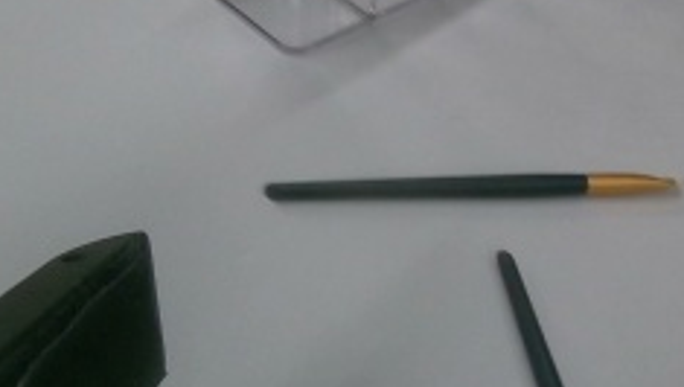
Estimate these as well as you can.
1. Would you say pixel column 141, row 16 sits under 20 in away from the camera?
yes
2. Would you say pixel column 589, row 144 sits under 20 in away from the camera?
yes
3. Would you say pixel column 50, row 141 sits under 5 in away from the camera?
no
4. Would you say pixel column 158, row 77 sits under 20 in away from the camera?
yes
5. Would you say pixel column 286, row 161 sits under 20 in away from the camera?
yes
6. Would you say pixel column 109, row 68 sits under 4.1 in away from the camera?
no
